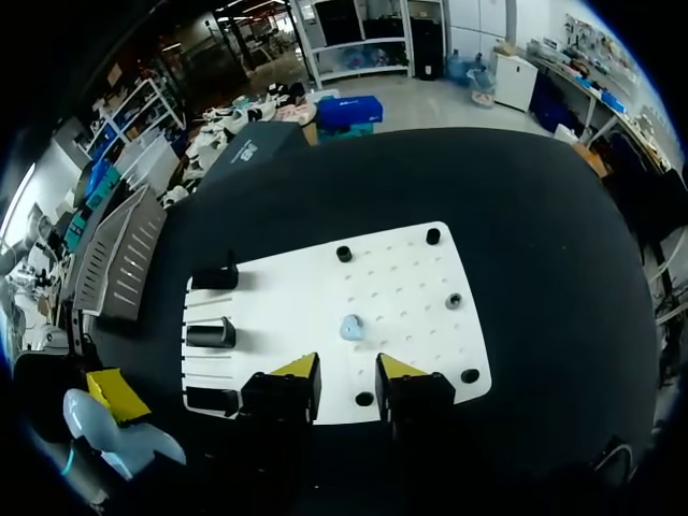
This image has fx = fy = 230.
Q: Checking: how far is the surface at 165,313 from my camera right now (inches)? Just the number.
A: 9.1
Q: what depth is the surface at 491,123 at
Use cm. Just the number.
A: 138.3
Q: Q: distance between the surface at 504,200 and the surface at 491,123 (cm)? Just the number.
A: 200.2
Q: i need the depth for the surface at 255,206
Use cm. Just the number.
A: 26.8
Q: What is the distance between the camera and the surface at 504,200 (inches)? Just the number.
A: 8.1
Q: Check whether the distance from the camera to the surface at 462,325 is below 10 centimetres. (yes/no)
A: no
